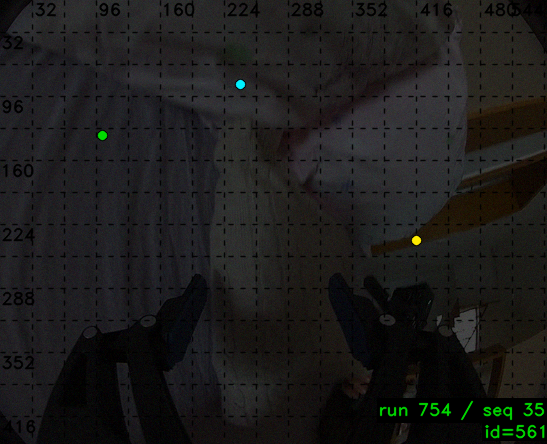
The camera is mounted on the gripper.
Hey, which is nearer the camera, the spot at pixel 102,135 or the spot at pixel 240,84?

Going with the spot at pixel 102,135.

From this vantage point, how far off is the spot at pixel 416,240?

Roughly 154.4 centimeters.

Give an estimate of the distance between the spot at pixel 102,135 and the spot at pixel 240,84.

Approximately 11.0 centimeters.

